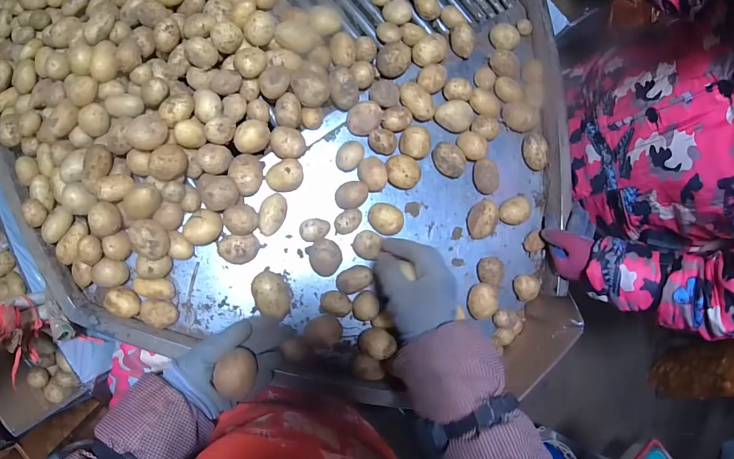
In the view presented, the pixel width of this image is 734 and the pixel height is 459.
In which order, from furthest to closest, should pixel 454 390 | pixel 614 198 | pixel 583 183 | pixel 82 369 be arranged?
pixel 583 183, pixel 614 198, pixel 82 369, pixel 454 390

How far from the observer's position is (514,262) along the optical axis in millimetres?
617

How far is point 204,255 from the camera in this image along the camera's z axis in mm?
506

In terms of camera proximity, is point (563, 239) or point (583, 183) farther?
point (583, 183)

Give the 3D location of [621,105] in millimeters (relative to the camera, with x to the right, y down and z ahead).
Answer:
(398, -183, 473)

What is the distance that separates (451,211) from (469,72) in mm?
248

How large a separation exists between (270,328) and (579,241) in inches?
18.32

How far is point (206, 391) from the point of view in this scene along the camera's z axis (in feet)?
1.221

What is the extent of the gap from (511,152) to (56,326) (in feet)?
2.461

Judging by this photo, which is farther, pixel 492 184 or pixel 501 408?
pixel 492 184

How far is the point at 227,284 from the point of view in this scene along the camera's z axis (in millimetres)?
511

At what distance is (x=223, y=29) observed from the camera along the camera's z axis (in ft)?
1.479

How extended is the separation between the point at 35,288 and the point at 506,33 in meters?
0.892

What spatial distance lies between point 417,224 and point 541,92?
0.326m

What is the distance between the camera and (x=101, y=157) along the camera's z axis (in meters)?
0.418

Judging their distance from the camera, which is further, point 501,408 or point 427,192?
point 427,192

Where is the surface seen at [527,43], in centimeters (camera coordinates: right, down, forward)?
(32.8, -36.2, 65.1)

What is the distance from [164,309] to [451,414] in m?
0.389

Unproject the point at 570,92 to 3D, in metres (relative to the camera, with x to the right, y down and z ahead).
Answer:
(0.415, -0.265, 0.658)

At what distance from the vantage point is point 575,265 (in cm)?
52.7

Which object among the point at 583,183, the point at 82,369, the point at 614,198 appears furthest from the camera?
the point at 583,183

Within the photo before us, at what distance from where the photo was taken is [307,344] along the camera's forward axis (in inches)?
19.74

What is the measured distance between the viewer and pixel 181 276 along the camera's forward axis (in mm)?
497
